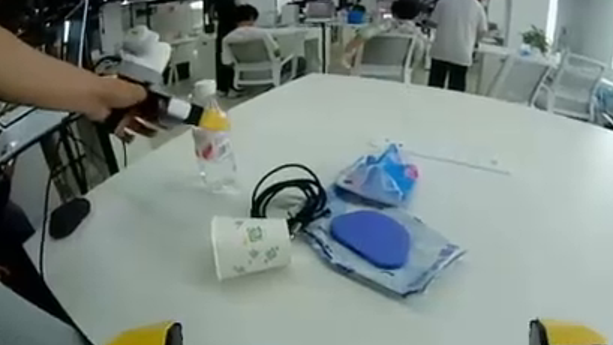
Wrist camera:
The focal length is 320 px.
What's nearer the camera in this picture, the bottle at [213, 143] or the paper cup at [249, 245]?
the paper cup

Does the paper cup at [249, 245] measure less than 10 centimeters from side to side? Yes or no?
yes

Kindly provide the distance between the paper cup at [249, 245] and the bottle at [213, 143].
0.195 meters

